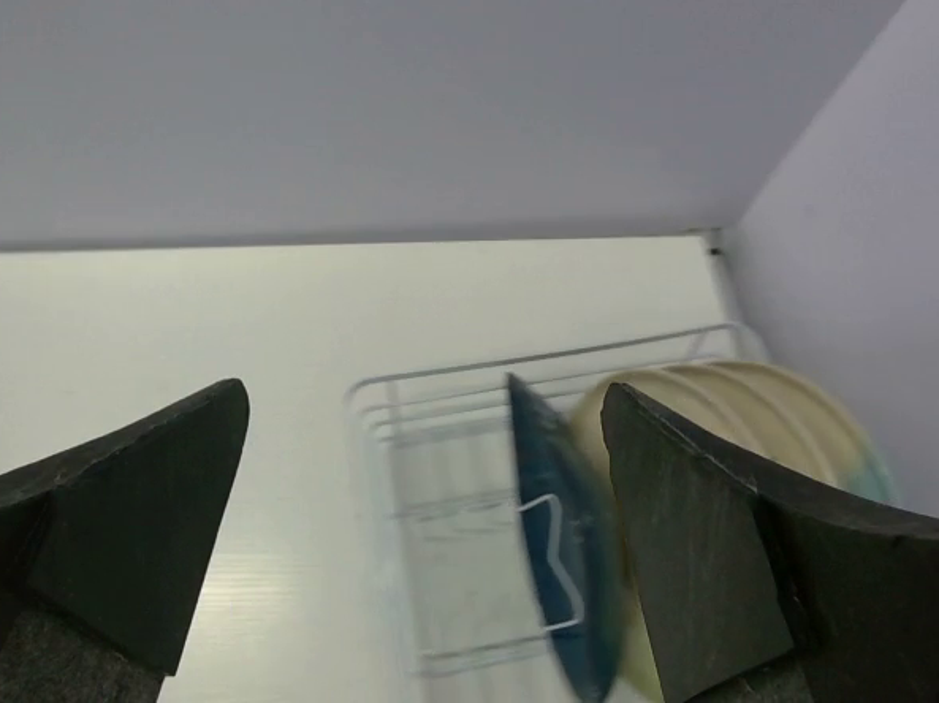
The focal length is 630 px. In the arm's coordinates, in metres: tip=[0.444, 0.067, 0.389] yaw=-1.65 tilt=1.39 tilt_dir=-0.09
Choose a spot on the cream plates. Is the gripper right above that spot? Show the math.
Cream plates: at (748, 417)
Where the gripper would land: (429, 583)
Gap right in the image ≈ 0.192 m
Gap up in the image ≈ 0.075 m
Image right, in the arm's axes = (cos(yaw), sin(yaw)) = (cos(-1.65), sin(-1.65)) = (-0.079, -0.997)
Image up, in the arm's axes = (-sin(yaw), cos(yaw)) = (0.997, -0.079)
Move = gap right * image right + gap up * image up = 0.192 * (-0.079, -0.997) + 0.075 * (0.997, -0.079) = (0.060, -0.197) m
Goal = tip + move = (0.444, 0.067) + (0.060, -0.197) = (0.504, -0.130) m
Length of the move = sqrt(0.060^2 + (-0.197)^2) = 0.206 m
Lined up (within 0.02 m)? 0.206 >= 0.02, so no
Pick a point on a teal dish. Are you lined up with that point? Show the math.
Teal dish: at (566, 561)
Where the gripper would land: (429, 583)
Gap right in the image ≈ 0.090 m
Gap up in the image ≈ 0.005 m
Image right, in the arm's axes = (cos(yaw), sin(yaw)) = (cos(-1.65), sin(-1.65)) = (-0.079, -0.997)
Image up, in the arm's axes = (-sin(yaw), cos(yaw)) = (0.997, -0.079)
Move = gap right * image right + gap up * image up = 0.090 * (-0.079, -0.997) + 0.005 * (0.997, -0.079) = (-0.002, -0.090) m
Goal = tip + move = (0.444, 0.067) + (-0.002, -0.090) = (0.442, -0.023) m
Length of the move = sqrt((-0.002)^2 + (-0.090)^2) = 0.090 m
Lined up (within 0.02 m)? 0.090 >= 0.02, so no
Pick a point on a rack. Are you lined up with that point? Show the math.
Rack: at (448, 417)
Where the gripper would land: (429, 583)
Gap right in the image ≈ 0.015 m
Gap up in the image ≈ 0.132 m
Image right, in the arm's axes = (cos(yaw), sin(yaw)) = (cos(-1.65), sin(-1.65)) = (-0.079, -0.997)
Image up, in the arm's axes = (-sin(yaw), cos(yaw)) = (0.997, -0.079)
Move = gap right * image right + gap up * image up = 0.015 * (-0.079, -0.997) + 0.132 * (0.997, -0.079) = (0.130, -0.025) m
Goal = tip + move = (0.444, 0.067) + (0.130, -0.025) = (0.574, 0.042) m
Length of the move = sqrt(0.130^2 + (-0.025)^2) = 0.132 m
Lined up (within 0.02 m)? 0.132 >= 0.02, so no
